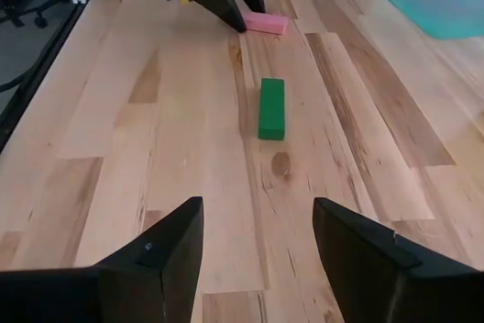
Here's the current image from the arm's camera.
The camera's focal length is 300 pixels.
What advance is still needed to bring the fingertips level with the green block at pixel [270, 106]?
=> 18.8 centimetres
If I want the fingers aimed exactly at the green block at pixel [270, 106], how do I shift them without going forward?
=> Right by 2.0 centimetres, then up by 0.2 centimetres
